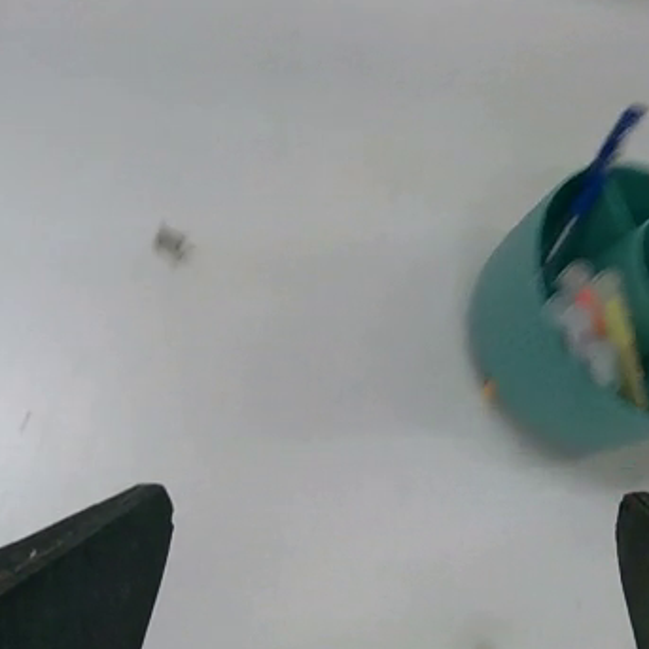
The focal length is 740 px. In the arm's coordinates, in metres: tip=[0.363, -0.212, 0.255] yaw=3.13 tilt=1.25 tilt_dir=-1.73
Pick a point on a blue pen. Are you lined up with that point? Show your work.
Blue pen: at (598, 171)
Spot straight below the gripper: (206, 598)
Error right in the picture ≈ 0.159 m
Error up in the picture ≈ 0.214 m
Picture right, in the arm's axes = (cos(yaw), sin(yaw)) = (cos(3.13), sin(3.13)) = (-1.000, 0.012)
Picture up, in the arm's axes = (-sin(yaw), cos(yaw)) = (-0.012, -1.000)
Move = error right * picture right + error up * picture up = 0.159 * (-1.000, 0.012) + 0.214 * (-0.012, -1.000) = (-0.162, -0.212) m
New position = tip + move = (0.363, -0.212) + (-0.162, -0.212) = (0.201, -0.424) m
Distance to move = sqrt((-0.162)^2 + (-0.212)^2) = 0.267 m
Lined up (within 0.02 m)? 0.267 >= 0.02, so no
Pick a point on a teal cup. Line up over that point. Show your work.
Teal cup: at (648, 228)
Spot straight below the gripper: (206, 598)
Error right in the picture ≈ 0.178 m
Error up in the picture ≈ 0.179 m
Picture right, in the arm's axes = (cos(yaw), sin(yaw)) = (cos(3.13), sin(3.13)) = (-1.000, 0.012)
Picture up, in the arm's axes = (-sin(yaw), cos(yaw)) = (-0.012, -1.000)
Move = error right * picture right + error up * picture up = 0.178 * (-1.000, 0.012) + 0.179 * (-0.012, -1.000) = (-0.180, -0.177) m
New position = tip + move = (0.363, -0.212) + (-0.180, -0.177) = (0.183, -0.389) m
Distance to move = sqrt((-0.180)^2 + (-0.177)^2) = 0.252 m
Lined up before moving (within 0.02 m)? 0.252 >= 0.02, so no
